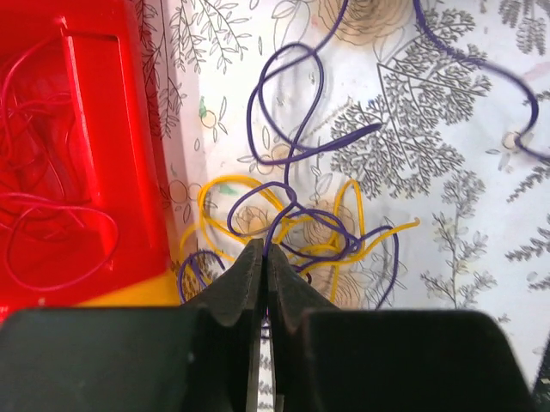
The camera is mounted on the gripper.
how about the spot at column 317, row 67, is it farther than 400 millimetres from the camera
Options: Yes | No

No

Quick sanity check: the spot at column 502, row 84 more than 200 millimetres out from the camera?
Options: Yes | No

No

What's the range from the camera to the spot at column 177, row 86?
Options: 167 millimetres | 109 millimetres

167 millimetres

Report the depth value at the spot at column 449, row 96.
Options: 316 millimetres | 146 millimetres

146 millimetres

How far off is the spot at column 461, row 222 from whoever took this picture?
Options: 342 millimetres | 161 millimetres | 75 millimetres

161 millimetres

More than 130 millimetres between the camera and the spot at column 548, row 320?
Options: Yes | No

Yes

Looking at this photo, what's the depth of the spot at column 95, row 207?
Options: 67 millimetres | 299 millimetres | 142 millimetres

142 millimetres

